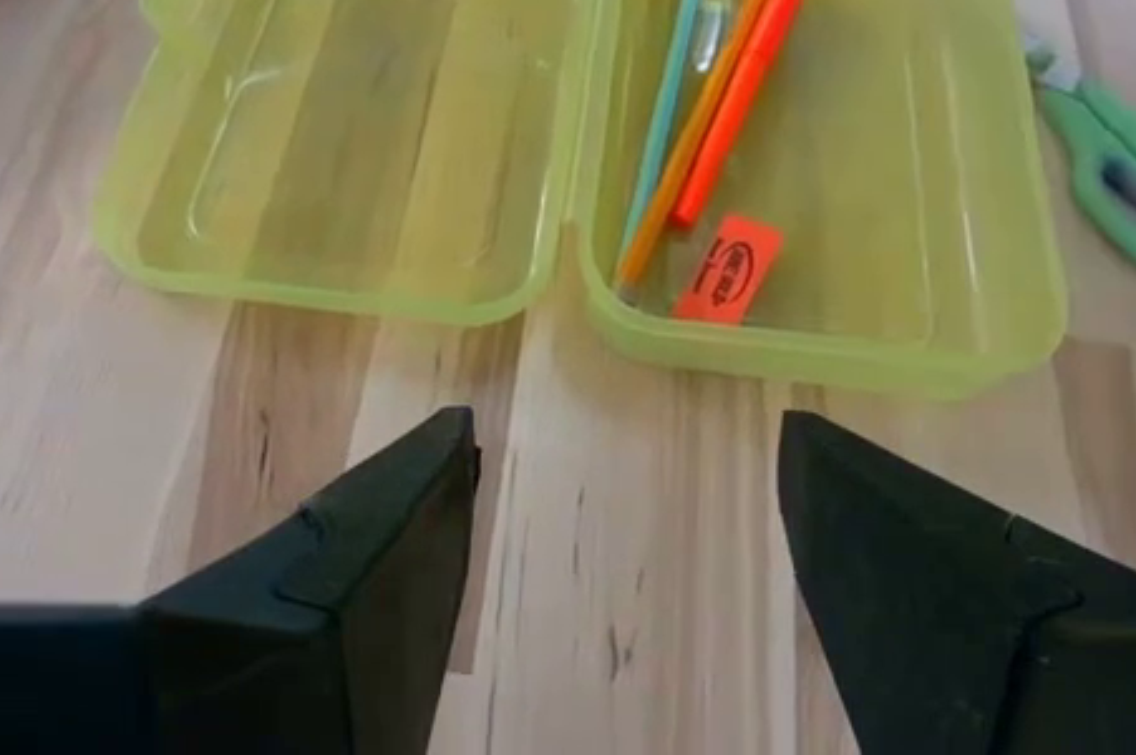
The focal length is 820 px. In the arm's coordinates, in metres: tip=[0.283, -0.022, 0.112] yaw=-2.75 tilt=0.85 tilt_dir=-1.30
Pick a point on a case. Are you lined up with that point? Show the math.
Case: pixel (840, 227)
Going straight down, the gripper lands at: (543, 600)
Error right in the image ≈ 0.103 m
Error up in the image ≈ 0.127 m
Image right, in the arm's axes = (cos(yaw), sin(yaw)) = (cos(-2.75), sin(-2.75)) = (-0.924, -0.382)
Image up, in the arm's axes = (-sin(yaw), cos(yaw)) = (0.382, -0.924)
Move = error right × image right + error up × image up = 0.103 × (-0.924, -0.382) + 0.127 × (0.382, -0.924) = (-0.047, -0.157) m
Target = tip + move = (0.283, -0.022) + (-0.047, -0.157) = (0.236, -0.179) m
Distance to move = √((-0.047)² + (-0.157)²) = 0.164 m
Lined up (within 0.02 m)? 0.164 ≥ 0.02, so no
